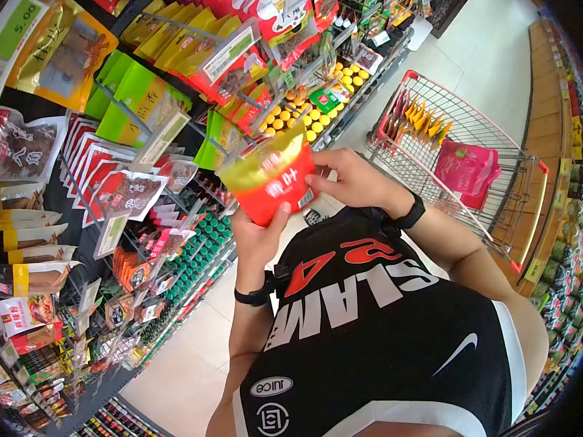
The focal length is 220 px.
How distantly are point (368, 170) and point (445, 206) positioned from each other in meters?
0.81

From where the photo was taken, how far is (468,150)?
739 mm

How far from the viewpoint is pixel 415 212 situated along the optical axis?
30.0 centimetres

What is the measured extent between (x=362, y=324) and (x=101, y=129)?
19.28 inches

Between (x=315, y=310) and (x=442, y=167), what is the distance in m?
0.94

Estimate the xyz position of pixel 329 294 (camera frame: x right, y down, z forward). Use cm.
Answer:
(5.4, 10.7, 29.9)

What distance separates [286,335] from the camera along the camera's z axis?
0.26 metres

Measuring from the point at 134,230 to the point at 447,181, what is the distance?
123.3cm

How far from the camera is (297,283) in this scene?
0.36 meters

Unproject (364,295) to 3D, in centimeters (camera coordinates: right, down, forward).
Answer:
(9.3, 9.8, 26.2)

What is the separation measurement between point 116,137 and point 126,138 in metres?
0.02

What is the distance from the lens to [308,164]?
32.5 cm

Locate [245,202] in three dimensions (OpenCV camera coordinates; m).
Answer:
(-0.062, -0.022, 0.299)

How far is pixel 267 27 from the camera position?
272 millimetres

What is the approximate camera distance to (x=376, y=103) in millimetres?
1239

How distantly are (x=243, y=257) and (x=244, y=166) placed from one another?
14.5cm

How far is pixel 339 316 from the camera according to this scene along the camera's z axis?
9.74 inches

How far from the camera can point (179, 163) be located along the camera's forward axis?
1.883ft
